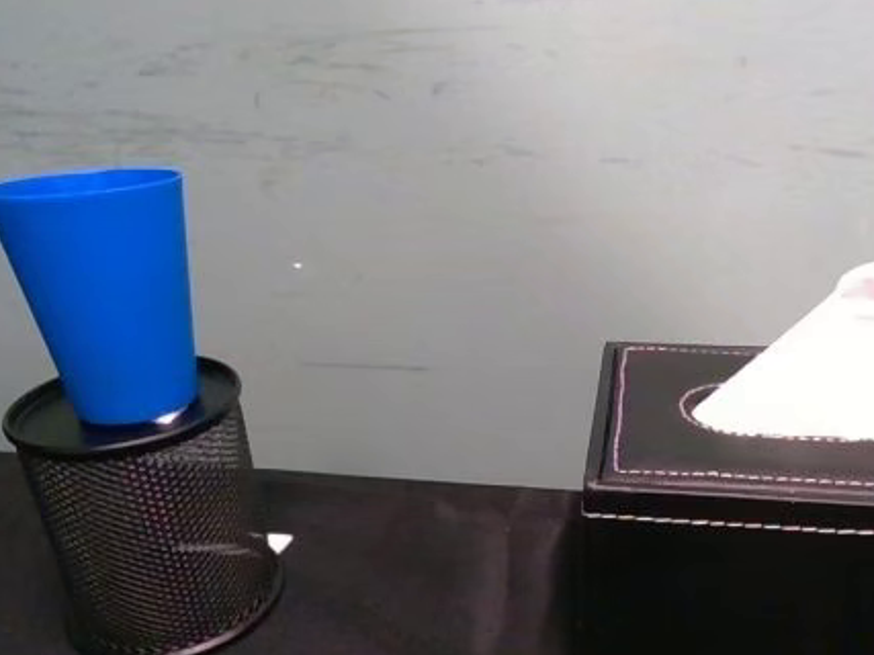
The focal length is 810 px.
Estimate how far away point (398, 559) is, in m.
0.369
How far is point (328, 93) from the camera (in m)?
0.613
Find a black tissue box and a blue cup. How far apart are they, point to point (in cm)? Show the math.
Black tissue box: pixel (868, 561), depth ~ 24.0 cm
Blue cup: pixel (103, 293), depth ~ 26.2 cm
Gap across the image ~ 25.4 cm
Depth gap = 26.2 - 24.0 = 2.2 cm
Distance = sqrt(gap across the image**2 + depth gap**2) = sqrt(25.4**2 + 2.2**2) = 25.5 cm
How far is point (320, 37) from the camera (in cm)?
59.6
